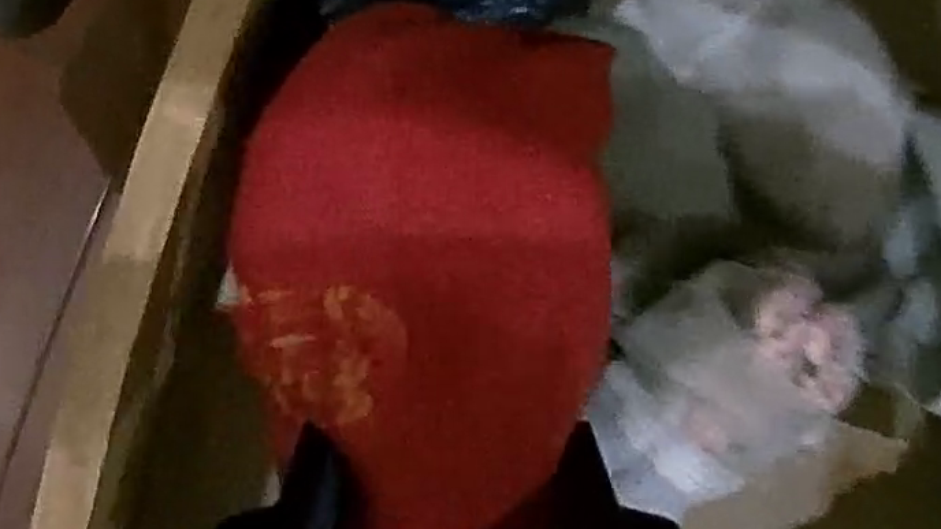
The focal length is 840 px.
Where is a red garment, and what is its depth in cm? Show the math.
Pixel: (416, 220)
Edge pixels: (270, 399), (584, 401)
Apparent size = √((584 - 270)² + (401 - 399)²) = 314 px
True size ≈ 4.5 cm
Distance from the camera = focal length × true size / apparent size = 840 × 4.5 / 314 = 12.0 cm
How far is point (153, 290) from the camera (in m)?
0.135
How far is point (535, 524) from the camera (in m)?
0.112
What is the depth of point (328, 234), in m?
0.117
